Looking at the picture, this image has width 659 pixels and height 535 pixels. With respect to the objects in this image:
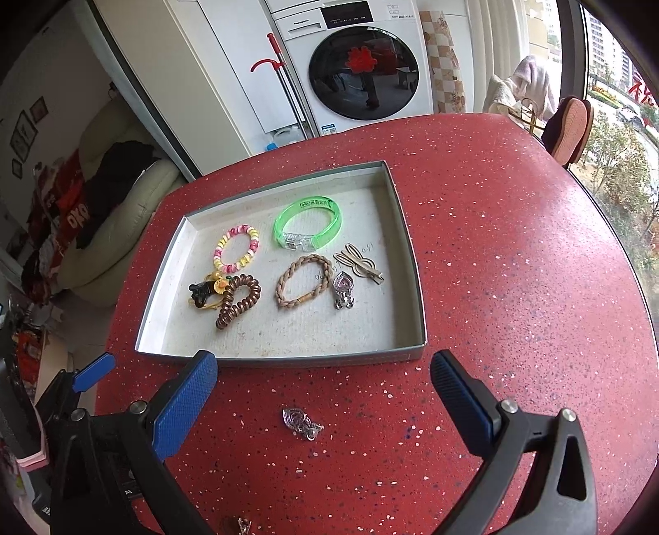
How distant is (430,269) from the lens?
21.1cm

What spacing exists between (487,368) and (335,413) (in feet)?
0.397

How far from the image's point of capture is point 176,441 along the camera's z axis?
0.208 ft

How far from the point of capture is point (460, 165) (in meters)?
0.268

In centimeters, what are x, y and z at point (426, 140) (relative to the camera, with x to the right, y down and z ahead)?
(15.5, -21.1, 31.4)

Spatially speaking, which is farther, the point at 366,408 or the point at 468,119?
the point at 468,119

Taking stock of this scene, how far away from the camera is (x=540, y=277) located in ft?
0.556

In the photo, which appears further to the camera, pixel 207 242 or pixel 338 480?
pixel 207 242

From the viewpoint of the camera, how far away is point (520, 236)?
0.640ft

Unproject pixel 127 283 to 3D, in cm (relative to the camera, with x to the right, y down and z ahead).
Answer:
(-35.1, 0.4, 35.8)

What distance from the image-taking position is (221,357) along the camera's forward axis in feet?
0.731

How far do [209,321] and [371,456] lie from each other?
0.203m

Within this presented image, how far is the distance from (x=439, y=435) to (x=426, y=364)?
56 mm

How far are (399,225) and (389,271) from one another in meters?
0.046

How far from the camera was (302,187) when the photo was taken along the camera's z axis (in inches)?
11.41

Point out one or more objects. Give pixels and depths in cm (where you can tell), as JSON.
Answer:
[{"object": "hair clip", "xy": [358, 263], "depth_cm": 22.5}, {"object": "silver heart earring", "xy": [342, 290], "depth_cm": 21.5}, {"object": "shallow grey tray", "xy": [288, 362], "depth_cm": 17.6}, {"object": "speckled red table", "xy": [514, 246], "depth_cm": 19.3}, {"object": "slipper", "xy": [570, 127]}, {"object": "green bangle", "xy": [307, 224]}]

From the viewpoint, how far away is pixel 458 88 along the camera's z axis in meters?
0.832

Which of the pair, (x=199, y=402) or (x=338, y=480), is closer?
(x=199, y=402)
